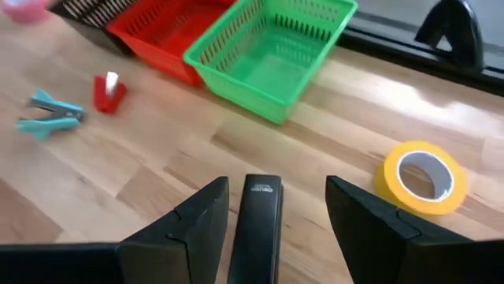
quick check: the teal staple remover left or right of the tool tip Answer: Relative to the end effector, the teal staple remover falls on the left.
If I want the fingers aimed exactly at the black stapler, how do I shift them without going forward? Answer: To face the black stapler head-on, the hand should translate 0.3 inches to the left and 2.2 inches down.
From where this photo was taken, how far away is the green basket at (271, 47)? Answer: The green basket appears at a camera distance of 12.3 inches.
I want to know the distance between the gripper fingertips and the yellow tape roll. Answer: Straight-line range from the fingertips to the yellow tape roll: 6.9 inches.
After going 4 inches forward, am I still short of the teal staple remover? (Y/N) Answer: Y
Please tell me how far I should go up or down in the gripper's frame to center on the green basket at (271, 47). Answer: For the arm to point straight at the green basket at (271, 47), its up/down shift in gripper coordinates is 2.1 inches up.
